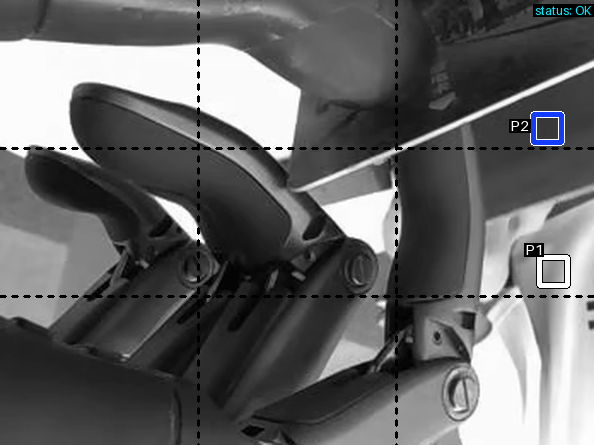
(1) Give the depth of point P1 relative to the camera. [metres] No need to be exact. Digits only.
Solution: 0.82
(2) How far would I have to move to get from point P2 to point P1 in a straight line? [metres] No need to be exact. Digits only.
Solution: 0.71
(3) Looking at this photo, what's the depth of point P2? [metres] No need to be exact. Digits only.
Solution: 0.16
